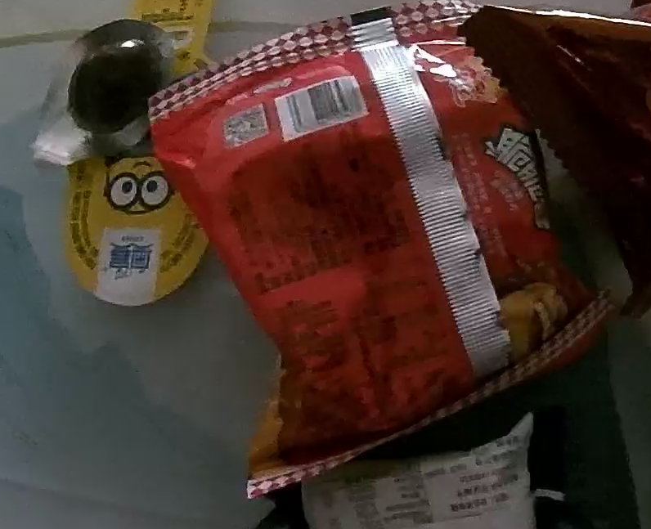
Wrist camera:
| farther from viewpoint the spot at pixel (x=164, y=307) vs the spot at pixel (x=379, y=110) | spot at pixel (x=164, y=307) |
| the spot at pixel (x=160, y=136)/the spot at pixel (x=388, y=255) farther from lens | spot at pixel (x=160, y=136) |
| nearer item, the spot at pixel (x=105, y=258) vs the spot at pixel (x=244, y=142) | spot at pixel (x=244, y=142) |
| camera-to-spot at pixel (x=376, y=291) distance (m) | 0.129 |
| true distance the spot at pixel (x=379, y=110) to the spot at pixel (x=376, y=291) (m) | 0.040 |
